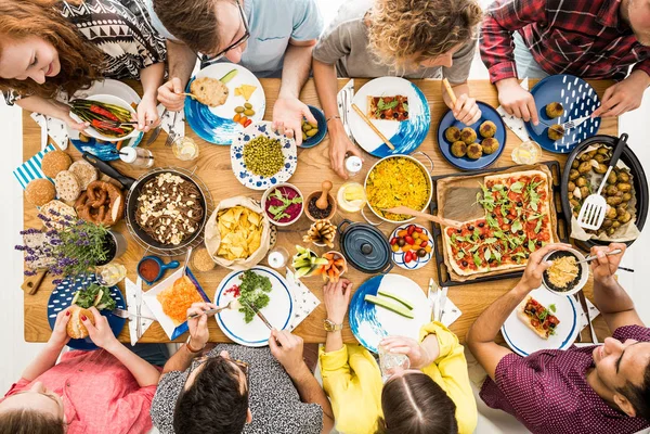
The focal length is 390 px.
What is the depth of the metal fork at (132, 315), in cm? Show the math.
Opposite edges: (110, 310), (155, 321)
Real span: about 23.5 cm
Span in the image = sqrt((155 - 110)^2 + (321 - 310)^2) = 46 px
Depth = focal length * real span / span in the image = 390 * 23.5 / 46 = 199.2 cm
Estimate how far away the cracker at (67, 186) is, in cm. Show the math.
Opposite edges: (67, 170), (68, 203)
Real span: about 16.9 cm
Span in the image = sqrt((68 - 67)^2 + (203 - 170)^2) = 33 px
Depth = focal length * real span / span in the image = 390 * 16.9 / 33 = 199.7 cm
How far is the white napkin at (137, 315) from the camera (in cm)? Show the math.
Opposite edges: (127, 277), (134, 344)
Real span: about 35.1 cm
Span in the image = sqrt((134 - 127)^2 + (344 - 277)^2) = 67 px
Depth = focal length * real span / span in the image = 390 * 35.1 / 67 = 204.3 cm
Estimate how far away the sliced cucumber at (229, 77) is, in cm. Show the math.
Opposite edges: (222, 82), (237, 70)
Real span: about 10.4 cm
Span in the image = sqrt((237 - 222)^2 + (82 - 70)^2) = 19 px
Depth = focal length * real span / span in the image = 390 * 10.4 / 19 = 213.5 cm
